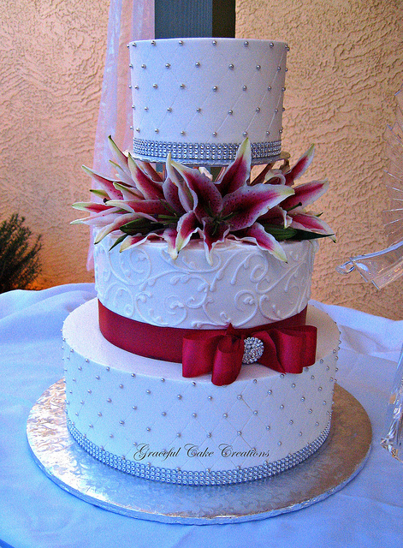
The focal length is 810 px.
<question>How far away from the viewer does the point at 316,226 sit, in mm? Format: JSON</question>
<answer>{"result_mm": 770}</answer>
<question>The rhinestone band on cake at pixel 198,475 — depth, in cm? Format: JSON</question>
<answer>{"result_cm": 75.9}</answer>
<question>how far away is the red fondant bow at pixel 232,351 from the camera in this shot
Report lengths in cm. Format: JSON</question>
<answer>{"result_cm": 71.8}</answer>
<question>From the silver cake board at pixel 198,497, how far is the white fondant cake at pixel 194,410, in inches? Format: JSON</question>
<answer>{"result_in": 3.2}</answer>
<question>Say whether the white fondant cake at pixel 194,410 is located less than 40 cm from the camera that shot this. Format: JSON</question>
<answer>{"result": false}</answer>
